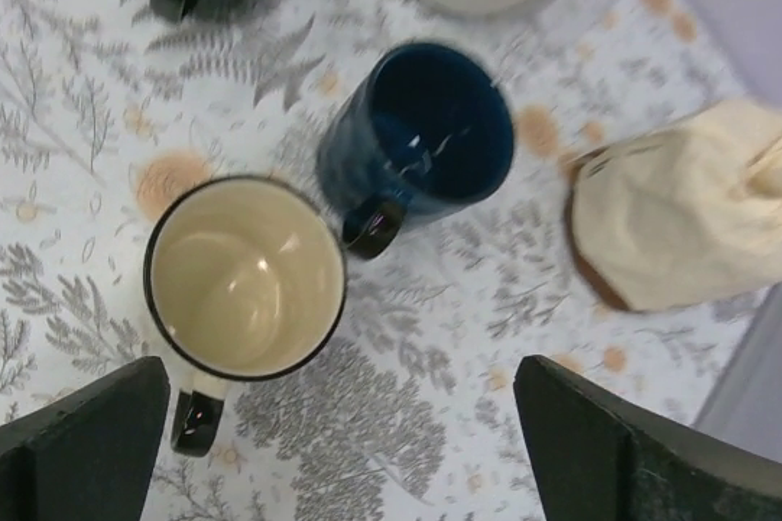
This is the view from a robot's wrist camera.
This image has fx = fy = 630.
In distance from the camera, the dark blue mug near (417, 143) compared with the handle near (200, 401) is farther.
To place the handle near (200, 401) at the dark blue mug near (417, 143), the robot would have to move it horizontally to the right in the image.
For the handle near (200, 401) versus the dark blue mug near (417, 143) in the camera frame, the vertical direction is down.
